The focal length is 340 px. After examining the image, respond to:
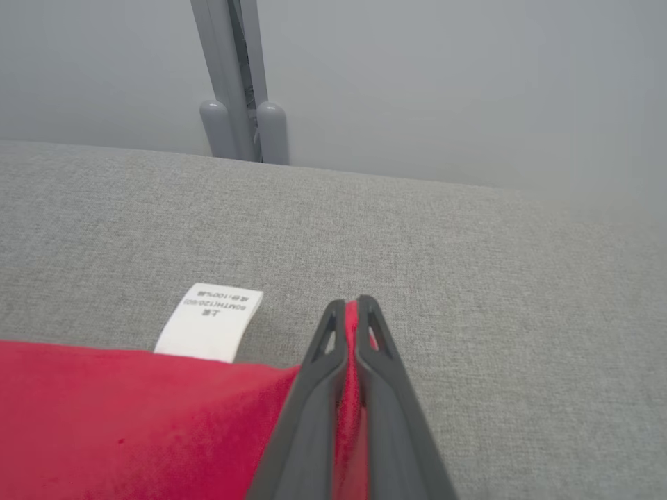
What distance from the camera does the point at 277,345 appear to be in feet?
0.484

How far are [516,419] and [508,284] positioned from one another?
0.229 feet

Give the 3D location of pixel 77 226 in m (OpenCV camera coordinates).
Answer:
(-0.134, -0.012, 0.184)

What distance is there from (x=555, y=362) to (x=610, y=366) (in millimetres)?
29

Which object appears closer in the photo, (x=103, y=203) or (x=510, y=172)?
(x=103, y=203)

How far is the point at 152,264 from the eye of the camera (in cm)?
17.0

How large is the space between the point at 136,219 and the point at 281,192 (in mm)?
80

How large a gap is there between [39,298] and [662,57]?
1.876 feet

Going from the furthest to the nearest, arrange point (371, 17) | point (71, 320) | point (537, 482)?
point (371, 17) → point (71, 320) → point (537, 482)

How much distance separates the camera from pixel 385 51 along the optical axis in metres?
0.403

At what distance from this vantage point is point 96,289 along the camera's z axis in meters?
0.160

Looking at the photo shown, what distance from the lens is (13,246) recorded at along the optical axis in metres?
0.173

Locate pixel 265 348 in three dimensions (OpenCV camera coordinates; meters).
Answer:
(-0.029, 0.043, 0.146)

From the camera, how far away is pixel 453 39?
0.380 meters

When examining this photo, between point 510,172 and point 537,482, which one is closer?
point 537,482

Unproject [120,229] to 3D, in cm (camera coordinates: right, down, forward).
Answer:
(-11.1, -1.0, 18.4)

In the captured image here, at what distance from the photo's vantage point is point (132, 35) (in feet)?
1.374

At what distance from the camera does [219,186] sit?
0.214 metres

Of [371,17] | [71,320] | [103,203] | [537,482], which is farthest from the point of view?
[371,17]

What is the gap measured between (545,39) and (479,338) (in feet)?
1.219

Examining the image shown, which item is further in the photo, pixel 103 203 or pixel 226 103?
pixel 226 103

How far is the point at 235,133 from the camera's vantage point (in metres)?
0.507

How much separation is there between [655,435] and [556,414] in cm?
4.8
